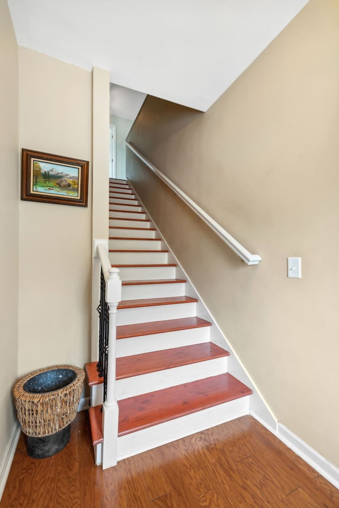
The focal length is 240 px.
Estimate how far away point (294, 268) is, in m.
1.31
